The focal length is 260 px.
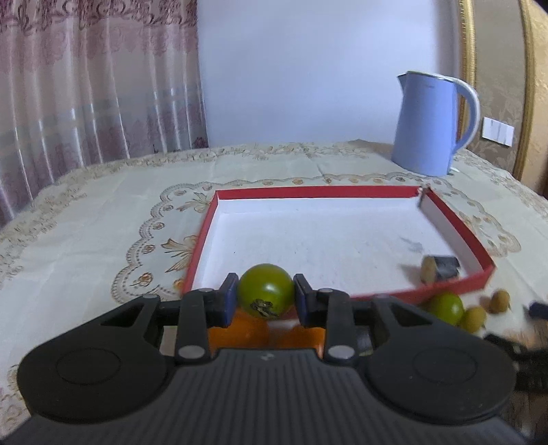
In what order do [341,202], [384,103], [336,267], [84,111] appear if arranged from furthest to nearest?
[384,103] → [84,111] → [341,202] → [336,267]

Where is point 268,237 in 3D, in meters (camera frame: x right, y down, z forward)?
(0.000, 0.023, 0.298)

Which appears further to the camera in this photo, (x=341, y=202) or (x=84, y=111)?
(x=84, y=111)

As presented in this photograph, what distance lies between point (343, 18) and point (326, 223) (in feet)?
3.333

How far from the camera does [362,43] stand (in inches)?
33.43

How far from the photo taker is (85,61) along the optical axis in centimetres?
61.6

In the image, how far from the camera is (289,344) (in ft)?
0.471

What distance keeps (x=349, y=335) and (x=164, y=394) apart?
0.053 meters

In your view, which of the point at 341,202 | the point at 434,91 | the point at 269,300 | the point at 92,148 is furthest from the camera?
the point at 92,148

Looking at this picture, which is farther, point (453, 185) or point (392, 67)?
point (392, 67)

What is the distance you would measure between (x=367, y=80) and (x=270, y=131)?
528mm

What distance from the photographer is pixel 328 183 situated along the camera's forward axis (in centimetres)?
43.1

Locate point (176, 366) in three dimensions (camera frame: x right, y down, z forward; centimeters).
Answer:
(-2.4, 3.9, 5.6)

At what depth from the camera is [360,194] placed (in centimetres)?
34.4

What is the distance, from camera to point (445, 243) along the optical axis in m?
0.275

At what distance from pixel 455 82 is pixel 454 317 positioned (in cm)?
49.6

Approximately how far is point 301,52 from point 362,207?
941mm

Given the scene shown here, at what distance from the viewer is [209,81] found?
114.8 centimetres

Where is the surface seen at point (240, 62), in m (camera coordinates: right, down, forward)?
(-0.132, -0.741, 1.055)

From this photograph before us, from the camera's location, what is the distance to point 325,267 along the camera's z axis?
25.4 cm

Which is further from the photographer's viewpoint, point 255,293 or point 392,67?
point 392,67

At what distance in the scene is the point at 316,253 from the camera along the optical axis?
0.272m

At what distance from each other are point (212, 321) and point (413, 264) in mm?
240
